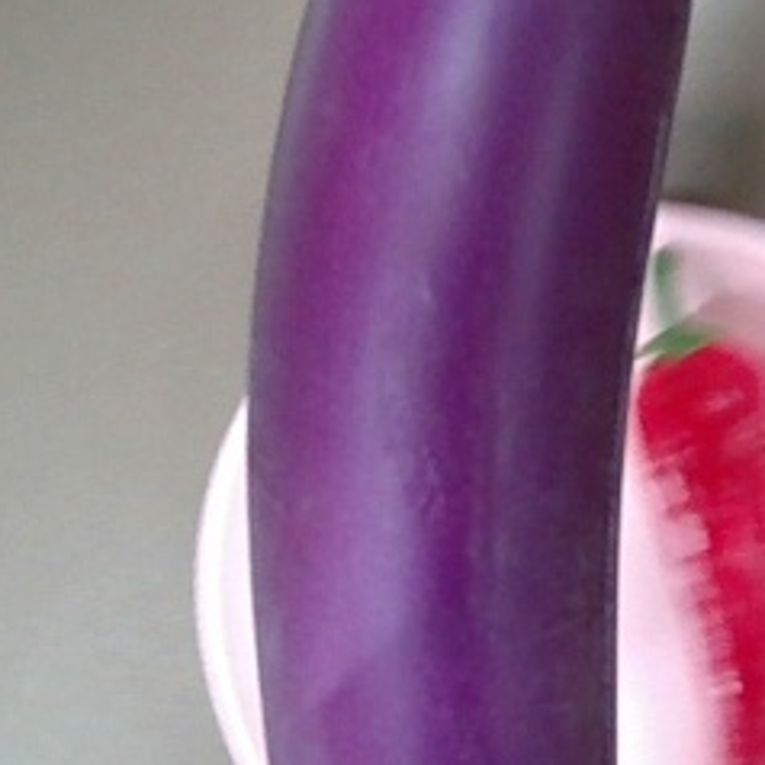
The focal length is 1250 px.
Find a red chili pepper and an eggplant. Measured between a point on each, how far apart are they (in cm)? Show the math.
Red chili pepper: at (702, 400), depth ~ 25.9 cm
Eggplant: at (467, 175), depth ~ 9.9 cm
Offset in the image plane ~ 4.2 cm
Depth offset = 25.9 - 9.9 = 16.0 cm
Straight-line distance = sqrt(offset in the image plane**2 + depth offset**2) = sqrt(4.2**2 + 16.0**2) = 16.5 cm
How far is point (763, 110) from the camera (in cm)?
24.7
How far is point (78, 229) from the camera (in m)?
0.305
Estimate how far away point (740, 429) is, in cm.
26.0
